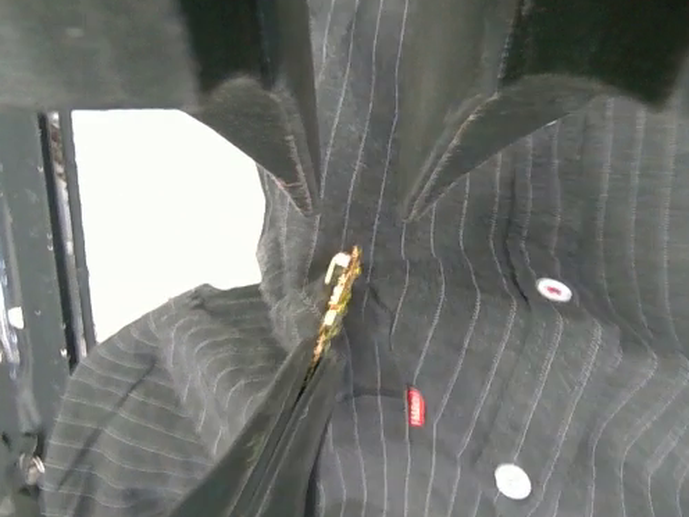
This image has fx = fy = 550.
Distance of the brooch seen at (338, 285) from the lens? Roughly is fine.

The camera depth at the brooch seen at (338, 285) is 15 cm.

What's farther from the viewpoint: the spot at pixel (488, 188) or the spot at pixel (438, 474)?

Out of the spot at pixel (488, 188) and the spot at pixel (438, 474), the one further from the camera is the spot at pixel (438, 474).

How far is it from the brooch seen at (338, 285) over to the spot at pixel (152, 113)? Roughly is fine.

The straight-line distance between the brooch seen at (338, 285) and the spot at pixel (152, 113) is 23 cm.

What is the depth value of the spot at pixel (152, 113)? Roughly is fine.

The depth of the spot at pixel (152, 113) is 33 cm.

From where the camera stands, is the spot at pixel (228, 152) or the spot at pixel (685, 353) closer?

From the camera's viewpoint, the closer of the spot at pixel (228, 152) and the spot at pixel (685, 353) is the spot at pixel (685, 353).

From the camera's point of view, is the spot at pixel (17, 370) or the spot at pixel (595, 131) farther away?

Comparing how far the spot at pixel (595, 131) and the spot at pixel (17, 370) are from the camera, the farther is the spot at pixel (17, 370).

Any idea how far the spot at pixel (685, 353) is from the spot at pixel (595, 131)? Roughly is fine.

The 3D distance between the spot at pixel (685, 353) and the spot at pixel (595, 131) comes to 10 cm.

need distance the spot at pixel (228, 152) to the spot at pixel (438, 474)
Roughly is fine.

The direct distance between the spot at pixel (228, 152) and the spot at pixel (438, 474) works out to 21 cm.

